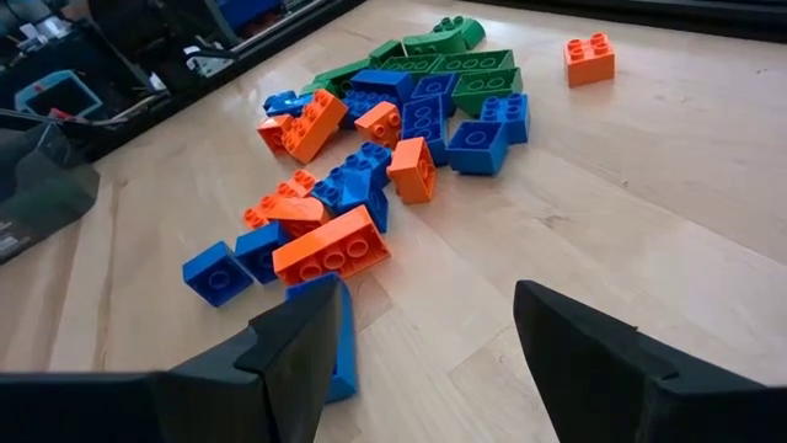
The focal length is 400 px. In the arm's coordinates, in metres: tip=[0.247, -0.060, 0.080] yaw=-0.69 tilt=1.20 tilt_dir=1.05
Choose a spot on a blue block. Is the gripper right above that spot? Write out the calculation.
Blue block: at (217, 277)
Going straight down, the gripper lands at: (506, 413)
Error right in the picture ≈ -0.169 m
Error up in the picture ≈ 0.102 m
Picture right, in the arm's axes = (cos(yaw), sin(yaw)) = (cos(-0.69), sin(-0.69)) = (0.771, -0.637)
Picture up, in the arm's axes = (-sin(yaw), cos(yaw)) = (0.637, 0.771)
Move = error right * picture right + error up * picture up = -0.169 * (0.771, -0.637) + 0.102 * (0.637, 0.771) = (-0.065, 0.186) m
New position = tip + move = (0.247, -0.060) + (-0.065, 0.186) = (0.182, 0.126) m
Distance to move = sqrt((-0.065)^2 + 0.186^2) = 0.197 m
Lined up (within 0.02 m)? 0.197 >= 0.02, so no
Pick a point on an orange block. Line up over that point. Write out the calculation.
Orange block: at (342, 246)
Going straight down, the gripper lands at: (506, 413)
Error right in the picture ≈ -0.073 m
Error up in the picture ≈ 0.098 m
Picture right, in the arm's axes = (cos(yaw), sin(yaw)) = (cos(-0.69), sin(-0.69)) = (0.771, -0.637)
Picture up, in the arm's axes = (-sin(yaw), cos(yaw)) = (0.637, 0.771)
Move = error right * picture right + error up * picture up = -0.073 * (0.771, -0.637) + 0.098 * (0.637, 0.771) = (0.006, 0.122) m
New position = tip + move = (0.247, -0.060) + (0.006, 0.122) = (0.253, 0.062) m
Distance to move = sqrt(0.006^2 + 0.122^2) = 0.122 m
Lined up already (within 0.02 m)? 0.122 >= 0.02, so no
